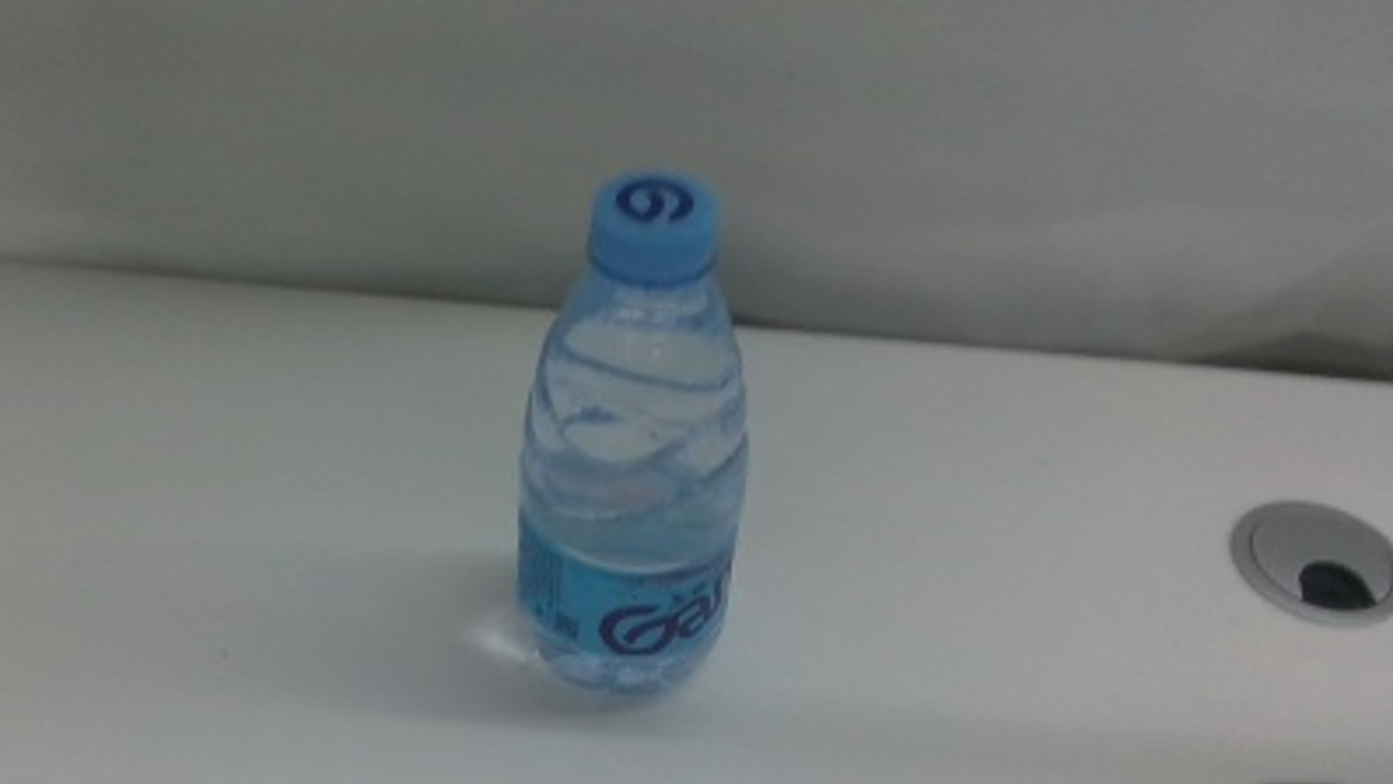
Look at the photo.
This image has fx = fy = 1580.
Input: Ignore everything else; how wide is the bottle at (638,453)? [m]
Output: 0.061 meters.
